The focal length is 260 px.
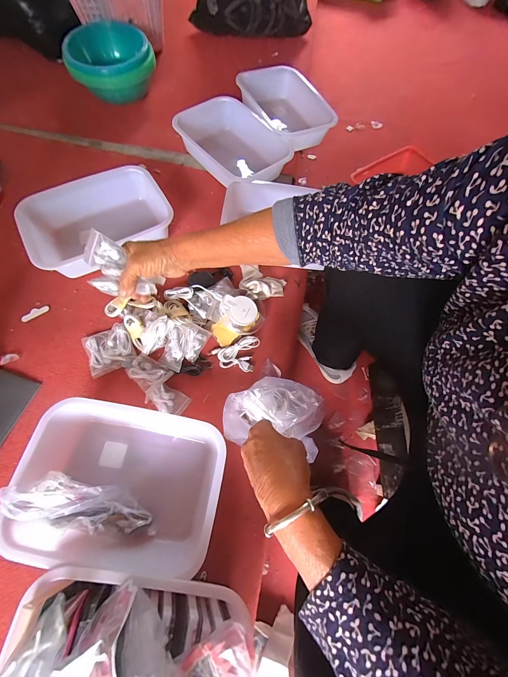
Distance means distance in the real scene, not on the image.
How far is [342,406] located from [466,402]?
49.2 centimetres

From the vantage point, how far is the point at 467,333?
22.4 cm

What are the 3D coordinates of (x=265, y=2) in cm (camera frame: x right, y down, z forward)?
(3.4, -104.1, 81.0)

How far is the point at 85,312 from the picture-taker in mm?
552

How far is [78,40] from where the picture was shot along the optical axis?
2.363 feet

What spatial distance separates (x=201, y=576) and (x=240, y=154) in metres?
1.004

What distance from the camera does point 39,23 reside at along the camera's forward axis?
766mm

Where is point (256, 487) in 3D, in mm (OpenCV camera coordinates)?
(2, 138, 242)

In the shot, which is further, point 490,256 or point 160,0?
point 160,0

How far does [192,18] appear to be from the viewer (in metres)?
0.942

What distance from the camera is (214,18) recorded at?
886mm

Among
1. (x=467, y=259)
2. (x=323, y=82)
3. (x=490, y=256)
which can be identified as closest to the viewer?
(x=490, y=256)

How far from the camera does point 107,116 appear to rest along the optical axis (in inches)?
31.47

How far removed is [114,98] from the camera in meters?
0.771

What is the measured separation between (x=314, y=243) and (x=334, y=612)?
1.069 feet

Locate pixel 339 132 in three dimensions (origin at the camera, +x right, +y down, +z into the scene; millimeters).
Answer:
(365, -875, 1114)

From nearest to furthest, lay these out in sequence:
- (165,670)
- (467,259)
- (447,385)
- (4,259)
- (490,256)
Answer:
(490,256) → (467,259) → (447,385) → (165,670) → (4,259)

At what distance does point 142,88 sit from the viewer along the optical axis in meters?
0.778

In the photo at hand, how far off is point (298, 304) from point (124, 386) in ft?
1.365

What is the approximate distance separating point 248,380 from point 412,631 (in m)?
0.382

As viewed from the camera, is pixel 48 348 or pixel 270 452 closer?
pixel 270 452

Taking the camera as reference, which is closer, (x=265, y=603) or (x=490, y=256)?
(x=490, y=256)

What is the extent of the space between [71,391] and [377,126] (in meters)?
1.504
